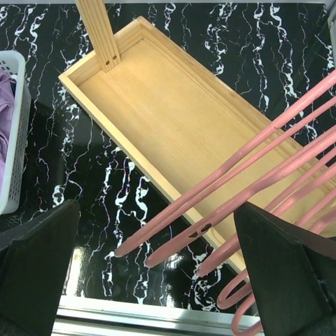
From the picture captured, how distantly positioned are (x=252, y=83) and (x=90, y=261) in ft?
1.630

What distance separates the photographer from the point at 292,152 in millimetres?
507

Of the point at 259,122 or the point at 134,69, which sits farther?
the point at 134,69

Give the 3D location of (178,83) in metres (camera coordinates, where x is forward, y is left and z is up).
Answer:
(0.610, -0.022, 0.187)

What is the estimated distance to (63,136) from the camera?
0.587 metres

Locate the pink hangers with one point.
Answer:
(258, 185)

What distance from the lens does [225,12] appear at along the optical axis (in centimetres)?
68.1

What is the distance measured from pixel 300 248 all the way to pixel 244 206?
0.053 m

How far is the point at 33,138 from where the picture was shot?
23.21 inches

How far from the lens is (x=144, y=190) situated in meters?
0.538

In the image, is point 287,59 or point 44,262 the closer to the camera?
point 44,262

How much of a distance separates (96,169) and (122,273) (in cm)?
20.9

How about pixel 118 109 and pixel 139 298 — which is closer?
pixel 139 298

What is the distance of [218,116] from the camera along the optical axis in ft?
1.898

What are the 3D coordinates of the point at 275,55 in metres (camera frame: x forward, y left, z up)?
(0.631, -0.245, 0.256)

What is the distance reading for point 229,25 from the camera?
668mm

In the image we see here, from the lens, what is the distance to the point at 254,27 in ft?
2.170

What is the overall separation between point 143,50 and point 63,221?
0.602 meters
